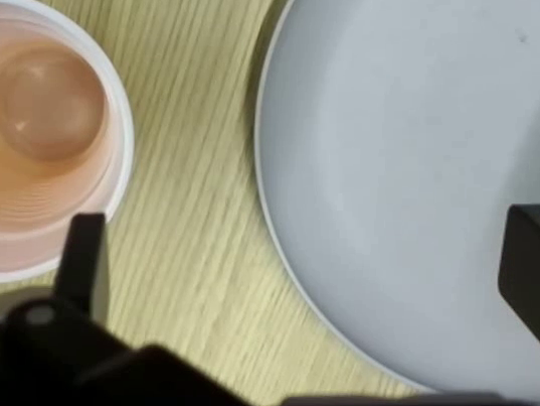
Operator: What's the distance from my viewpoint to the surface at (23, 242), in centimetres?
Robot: 25.1 cm
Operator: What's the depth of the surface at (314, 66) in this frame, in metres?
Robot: 0.347 m
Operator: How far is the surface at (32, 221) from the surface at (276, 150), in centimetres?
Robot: 12.7 cm
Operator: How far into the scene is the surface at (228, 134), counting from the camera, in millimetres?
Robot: 353 mm
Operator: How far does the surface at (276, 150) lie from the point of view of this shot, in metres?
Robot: 0.352 m
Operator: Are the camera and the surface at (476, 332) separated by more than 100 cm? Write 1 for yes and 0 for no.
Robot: 0
